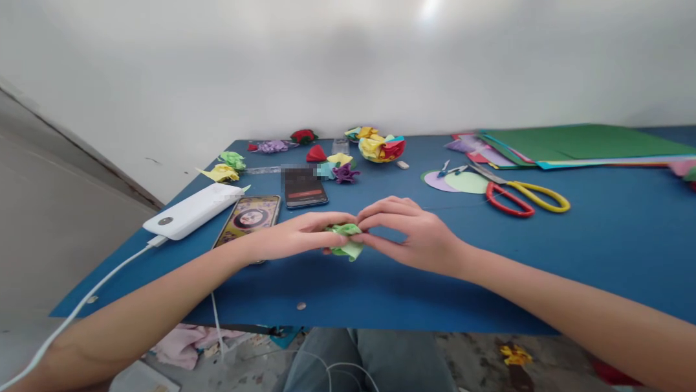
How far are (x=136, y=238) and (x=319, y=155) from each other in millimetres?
391

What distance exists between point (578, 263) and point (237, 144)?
0.764 meters

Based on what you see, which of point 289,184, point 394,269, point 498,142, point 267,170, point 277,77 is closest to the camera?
point 394,269

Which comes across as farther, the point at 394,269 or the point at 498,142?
the point at 498,142

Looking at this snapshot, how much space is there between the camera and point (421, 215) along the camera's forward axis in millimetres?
193

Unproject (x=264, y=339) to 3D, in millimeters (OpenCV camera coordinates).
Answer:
(-356, 818, 791)

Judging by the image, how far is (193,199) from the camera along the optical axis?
1.084 feet

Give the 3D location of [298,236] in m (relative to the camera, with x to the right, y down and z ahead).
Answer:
(-0.044, 0.048, 0.175)

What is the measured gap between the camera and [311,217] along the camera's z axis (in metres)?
0.210

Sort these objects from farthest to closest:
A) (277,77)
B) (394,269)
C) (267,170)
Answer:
(277,77), (267,170), (394,269)

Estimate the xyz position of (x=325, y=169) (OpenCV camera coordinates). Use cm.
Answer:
(-4.7, -7.0, 41.8)

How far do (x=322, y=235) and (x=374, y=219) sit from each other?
0.189ft

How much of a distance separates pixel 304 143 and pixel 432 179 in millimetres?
362

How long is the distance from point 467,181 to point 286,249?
0.384 meters

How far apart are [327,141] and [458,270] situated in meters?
0.561

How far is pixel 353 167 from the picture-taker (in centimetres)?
47.9

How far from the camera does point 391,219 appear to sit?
0.641 feet

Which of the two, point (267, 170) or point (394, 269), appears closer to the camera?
point (394, 269)

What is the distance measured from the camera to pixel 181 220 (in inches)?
11.48

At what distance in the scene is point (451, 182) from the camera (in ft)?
1.355

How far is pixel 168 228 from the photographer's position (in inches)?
11.11

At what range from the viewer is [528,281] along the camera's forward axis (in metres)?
0.182
